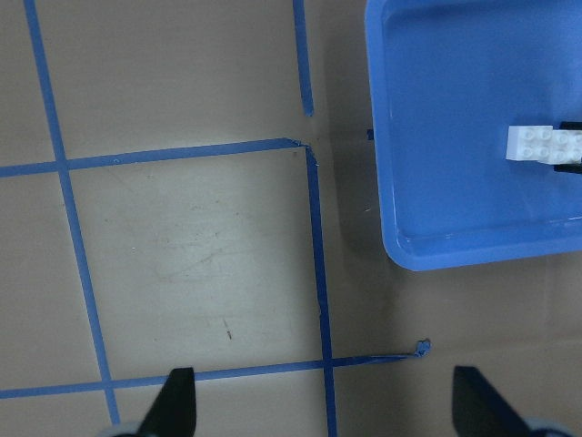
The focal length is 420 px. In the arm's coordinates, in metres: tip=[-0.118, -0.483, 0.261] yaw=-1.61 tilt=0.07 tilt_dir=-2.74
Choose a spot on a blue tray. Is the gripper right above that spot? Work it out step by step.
Blue tray: at (461, 68)
Going straight down, the gripper lands at: (299, 229)
Error right in the picture ~ 0.156 m
Error up in the picture ~ 0.151 m
Picture right, in the arm's axes = (cos(yaw), sin(yaw)) = (cos(-1.61), sin(-1.61)) = (-0.039, -0.999)
Picture up, in the arm's axes = (-sin(yaw), cos(yaw)) = (0.999, -0.039)
Move = error right * picture right + error up * picture up = 0.156 * (-0.039, -0.999) + 0.151 * (0.999, -0.039) = (0.145, -0.162) m
Goal = tip + move = (-0.118, -0.483) + (0.145, -0.162) = (0.027, -0.645) m
Length of the move = sqrt(0.145**2 + (-0.162)**2) = 0.217 m
Lined up (within 0.02 m)? 0.217 >= 0.02, so no
